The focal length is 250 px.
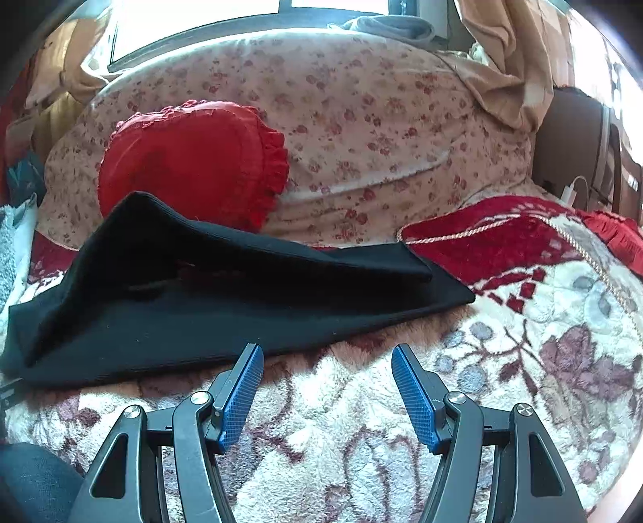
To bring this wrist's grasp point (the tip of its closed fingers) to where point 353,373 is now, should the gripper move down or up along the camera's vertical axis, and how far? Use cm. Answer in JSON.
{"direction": "down", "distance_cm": 2.9}

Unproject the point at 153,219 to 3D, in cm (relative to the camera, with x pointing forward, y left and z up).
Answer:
(22.3, 19.0, 7.4)

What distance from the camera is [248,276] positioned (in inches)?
9.45

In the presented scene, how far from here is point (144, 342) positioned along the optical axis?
0.539 ft

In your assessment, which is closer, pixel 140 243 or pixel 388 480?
pixel 388 480

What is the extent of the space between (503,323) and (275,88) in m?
0.603

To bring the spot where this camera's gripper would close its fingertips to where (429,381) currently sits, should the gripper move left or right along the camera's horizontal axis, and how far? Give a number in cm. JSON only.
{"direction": "right", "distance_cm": 4.0}

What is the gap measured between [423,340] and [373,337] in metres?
0.047

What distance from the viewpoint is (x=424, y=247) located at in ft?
1.146

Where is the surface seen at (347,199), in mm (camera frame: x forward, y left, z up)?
(460, -45, 165)

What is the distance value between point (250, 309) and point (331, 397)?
0.327ft

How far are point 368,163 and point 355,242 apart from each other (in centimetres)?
16.8

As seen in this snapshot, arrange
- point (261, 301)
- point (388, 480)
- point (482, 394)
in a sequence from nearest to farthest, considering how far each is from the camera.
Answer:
point (388, 480) < point (482, 394) < point (261, 301)

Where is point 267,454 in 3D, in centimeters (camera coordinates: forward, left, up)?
(12.5, 3.5, -10.4)

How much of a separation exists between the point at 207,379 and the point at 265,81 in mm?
588

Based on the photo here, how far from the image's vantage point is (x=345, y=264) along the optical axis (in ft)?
0.707

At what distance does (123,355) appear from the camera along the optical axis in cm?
14.9

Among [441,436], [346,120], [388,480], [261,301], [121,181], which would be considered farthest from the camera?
[346,120]

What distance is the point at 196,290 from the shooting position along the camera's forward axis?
8.75 inches

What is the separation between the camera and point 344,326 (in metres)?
0.194

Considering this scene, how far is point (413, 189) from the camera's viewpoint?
463 mm

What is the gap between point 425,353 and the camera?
0.196 metres

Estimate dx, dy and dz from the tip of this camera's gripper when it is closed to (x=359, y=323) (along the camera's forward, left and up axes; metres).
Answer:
(0.068, -0.028, 0.006)

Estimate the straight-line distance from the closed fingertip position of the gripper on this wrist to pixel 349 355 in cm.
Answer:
6.4

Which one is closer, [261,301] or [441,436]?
[441,436]

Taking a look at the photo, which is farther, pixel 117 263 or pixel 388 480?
pixel 117 263

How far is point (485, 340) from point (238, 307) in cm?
22.6
